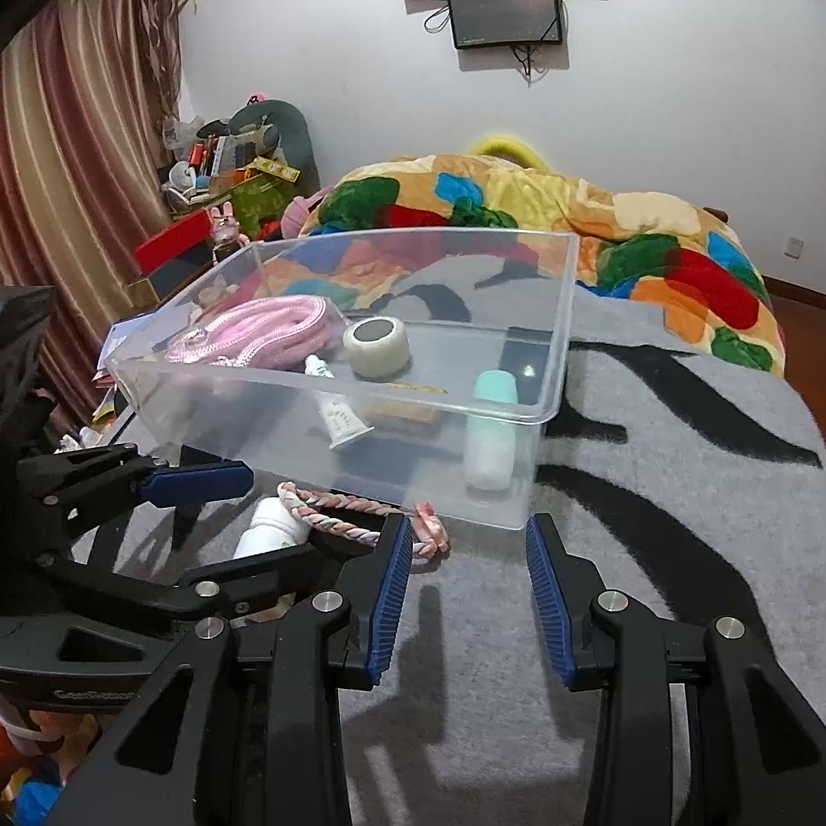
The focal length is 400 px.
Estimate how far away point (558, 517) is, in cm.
16.5
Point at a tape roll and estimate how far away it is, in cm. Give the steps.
Position in the image: (377, 342)
Edge pixels: (347, 355), (407, 339)
Size in pixels = sqrt((407 - 347)^2 + (355 - 339)^2) = 62 px
Real size ≈ 3.7 cm
Distance from the camera = focal length * real size / size in pixels = 400 * 3.7 / 62 = 23.9 cm
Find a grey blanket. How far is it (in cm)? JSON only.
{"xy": [686, 473], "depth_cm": 17.2}
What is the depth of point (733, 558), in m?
0.136
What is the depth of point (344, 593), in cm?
8.3
